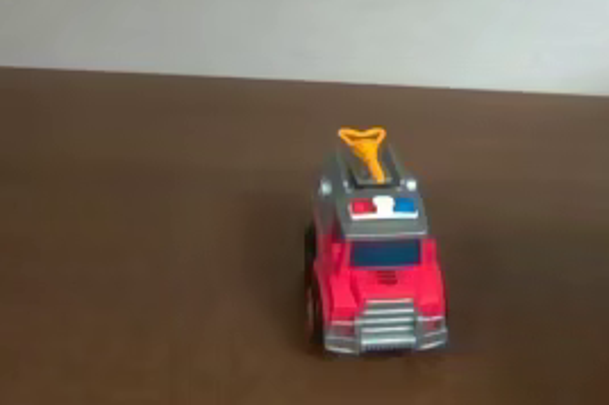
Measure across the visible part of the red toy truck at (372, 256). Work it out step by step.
True size ≈ 10.8 cm
Edge pixels: (364, 133), (378, 349)
Size in pixels = √((378 − 364)² + (349 − 133)²) = 216 px
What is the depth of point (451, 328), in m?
0.363
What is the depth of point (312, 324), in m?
0.358
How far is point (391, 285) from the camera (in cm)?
33.5
